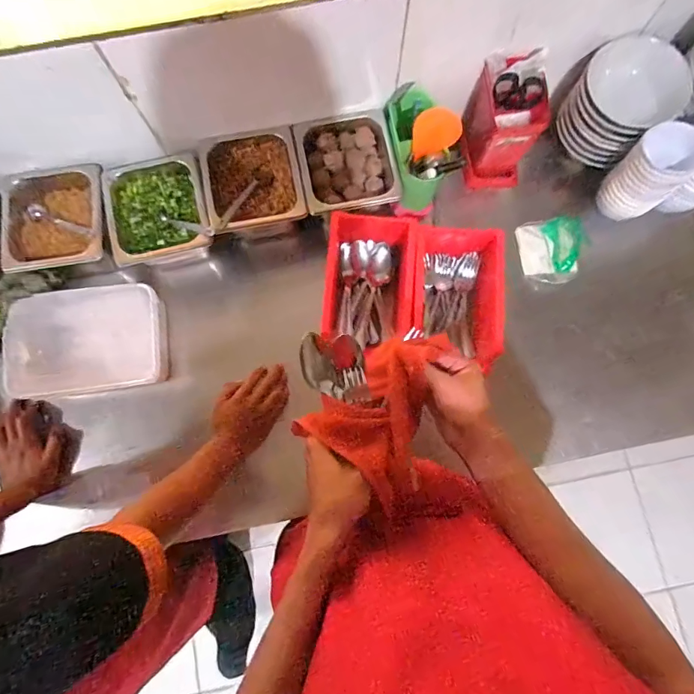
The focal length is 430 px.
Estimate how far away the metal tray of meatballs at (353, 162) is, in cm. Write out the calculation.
Edges: (342, 115), (361, 210)
Physical size ≈ 16.9 cm
Size in pixels = √((361 − 342)² + (210 − 115)²) = 97 px
Depth = focal length × physical size ÷ size in pixels = 430 × 16.9 ÷ 97 = 74.9 cm
